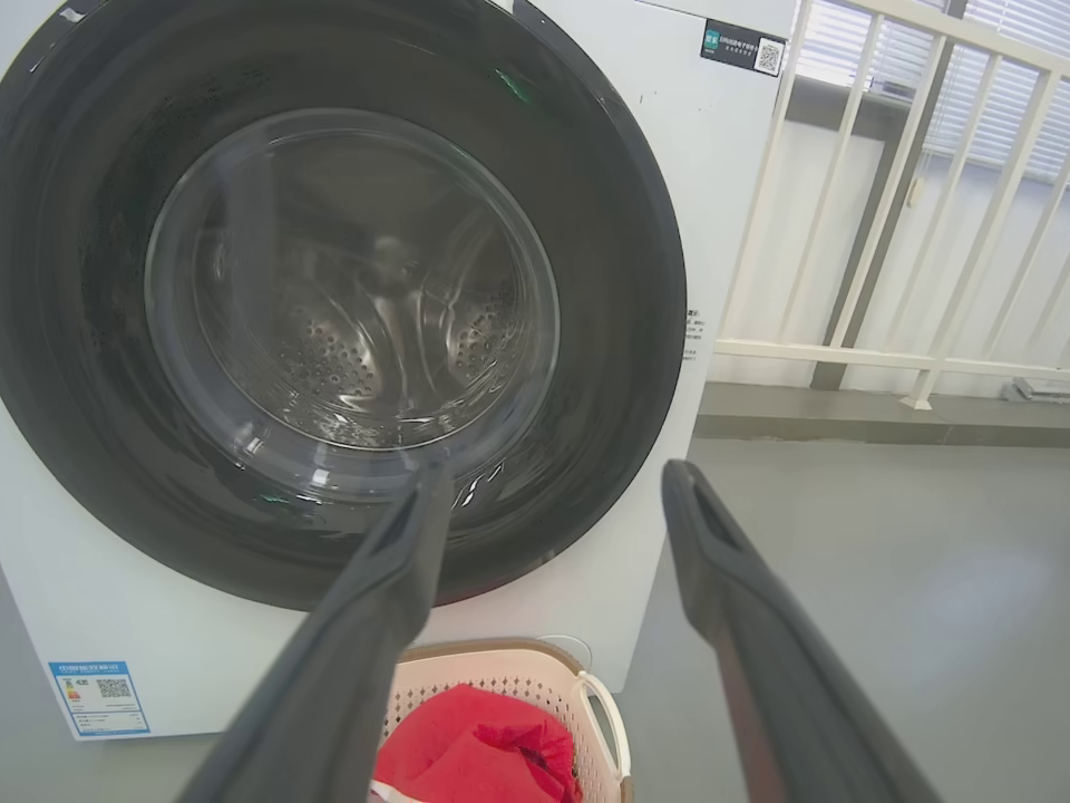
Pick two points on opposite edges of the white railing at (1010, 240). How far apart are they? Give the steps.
Physical span: about 85.8 cm
Opposite edges: (974, 373), (1060, 58)
Apparent span = sqrt((1060 - 974)^2 + (373 - 58)^2) = 327 px
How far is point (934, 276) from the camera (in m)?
1.547
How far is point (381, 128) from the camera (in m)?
0.344
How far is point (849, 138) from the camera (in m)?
1.352
